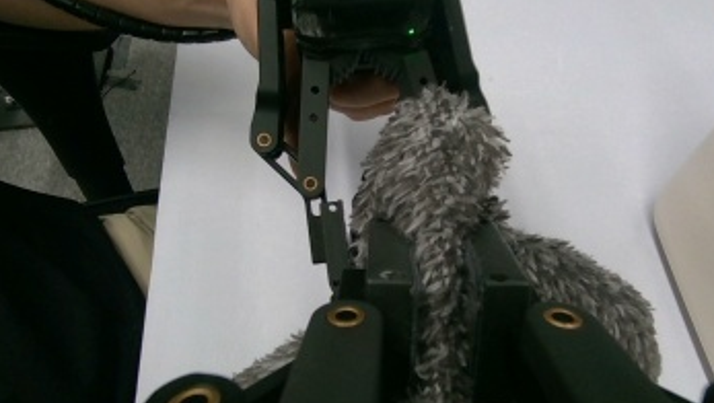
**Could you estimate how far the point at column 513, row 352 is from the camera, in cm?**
7.1

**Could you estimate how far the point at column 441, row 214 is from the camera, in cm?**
8.7

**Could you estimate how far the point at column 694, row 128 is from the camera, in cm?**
32.5

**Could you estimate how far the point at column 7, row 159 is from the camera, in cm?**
122.8

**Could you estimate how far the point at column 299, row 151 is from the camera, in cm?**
16.3

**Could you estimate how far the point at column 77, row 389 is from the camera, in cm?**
30.9

